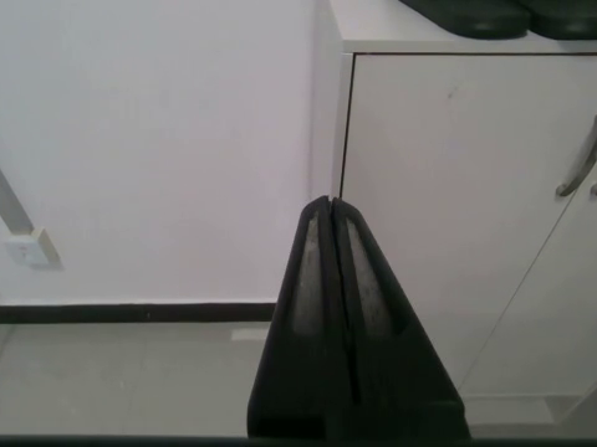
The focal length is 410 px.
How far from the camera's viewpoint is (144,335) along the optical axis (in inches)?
30.54

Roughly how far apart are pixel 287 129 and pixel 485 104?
0.300m

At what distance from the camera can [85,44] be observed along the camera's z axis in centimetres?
46.8

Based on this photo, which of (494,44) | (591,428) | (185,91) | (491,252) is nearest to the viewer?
(494,44)

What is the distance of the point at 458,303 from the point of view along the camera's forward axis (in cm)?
43.7

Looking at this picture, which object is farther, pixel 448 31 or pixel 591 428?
pixel 591 428

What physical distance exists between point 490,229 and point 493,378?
0.307 metres

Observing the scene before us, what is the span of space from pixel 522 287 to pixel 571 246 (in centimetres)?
6.5

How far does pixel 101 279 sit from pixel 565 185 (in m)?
0.706

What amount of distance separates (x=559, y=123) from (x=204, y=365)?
66.4 cm

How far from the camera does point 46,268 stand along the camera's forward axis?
2.299 ft

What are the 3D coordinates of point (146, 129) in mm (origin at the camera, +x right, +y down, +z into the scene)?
(-202, -124, 537)

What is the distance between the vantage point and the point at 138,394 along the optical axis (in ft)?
2.303

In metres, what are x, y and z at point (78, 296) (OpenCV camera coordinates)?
(-0.410, 0.136, 0.751)

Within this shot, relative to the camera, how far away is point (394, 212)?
34.1 centimetres

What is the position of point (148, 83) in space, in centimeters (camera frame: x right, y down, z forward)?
(-18.5, -17.2, 50.0)

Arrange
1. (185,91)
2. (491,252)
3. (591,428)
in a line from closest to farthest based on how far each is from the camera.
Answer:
(491,252) < (185,91) < (591,428)

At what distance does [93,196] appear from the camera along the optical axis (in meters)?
0.603

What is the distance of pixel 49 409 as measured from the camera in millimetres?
683

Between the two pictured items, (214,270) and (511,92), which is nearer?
(511,92)

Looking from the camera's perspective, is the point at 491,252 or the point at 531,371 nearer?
the point at 491,252

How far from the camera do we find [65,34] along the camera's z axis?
1.509 feet

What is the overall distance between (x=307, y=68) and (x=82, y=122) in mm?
300
